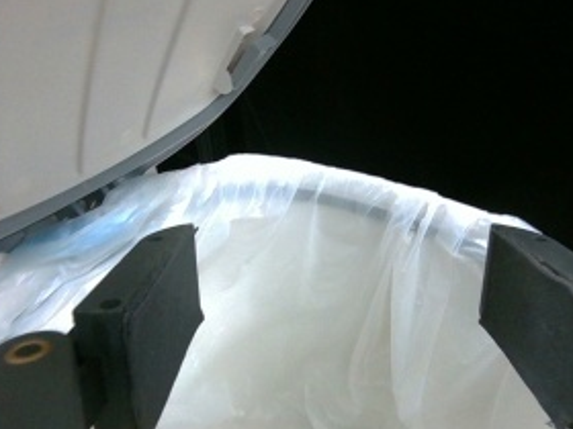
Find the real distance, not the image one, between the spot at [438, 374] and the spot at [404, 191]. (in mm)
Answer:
About 90 mm
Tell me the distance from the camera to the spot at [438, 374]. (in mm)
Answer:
About 209 mm
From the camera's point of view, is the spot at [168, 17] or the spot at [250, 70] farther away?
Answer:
The spot at [250, 70]
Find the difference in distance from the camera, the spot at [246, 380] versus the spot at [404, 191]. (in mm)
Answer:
About 92 mm
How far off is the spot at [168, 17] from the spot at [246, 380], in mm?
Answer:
About 233 mm
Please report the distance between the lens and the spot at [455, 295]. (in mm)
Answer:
About 197 mm
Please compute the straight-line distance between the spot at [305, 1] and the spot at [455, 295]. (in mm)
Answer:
About 144 mm
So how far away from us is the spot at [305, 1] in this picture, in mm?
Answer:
About 187 mm
